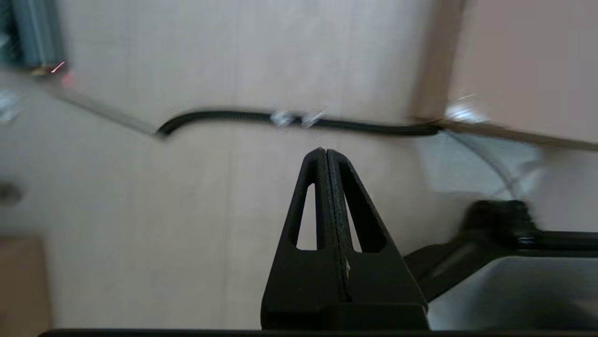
Question: Along the viewing direction, how far away is the point at (154, 320)? I need it in m. Leave out the unit.
Answer: 0.680

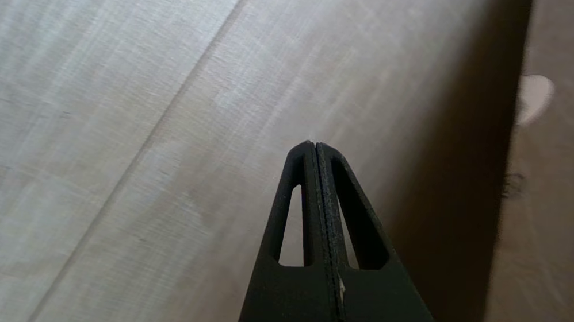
Question: Along the viewing direction, how far away is the point at (52, 319)? I need it in m. Leave out the unit.
Answer: 0.168

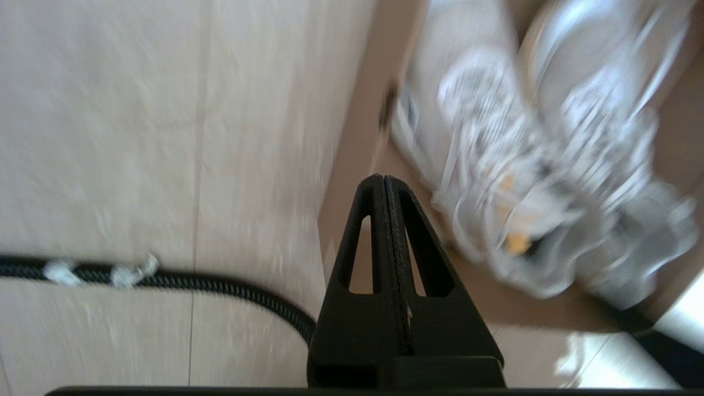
Question: Along the viewing direction, how far away is the sneakers @ (512, 165)? I need it in m. Leave out the unit.
Answer: 0.278

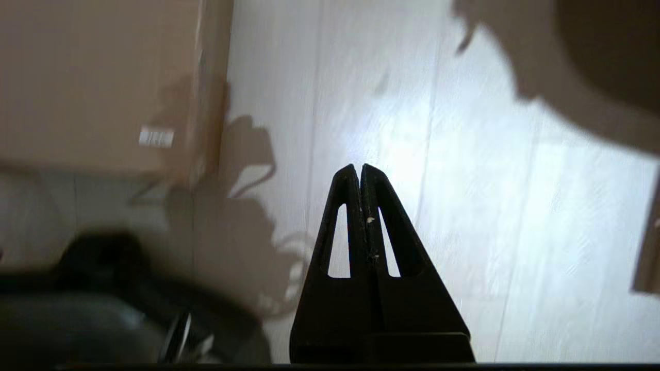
Question: Along the viewing direction, how far away is the point at (116, 102)? I need it in m. Leave out the unit.
Answer: 0.409

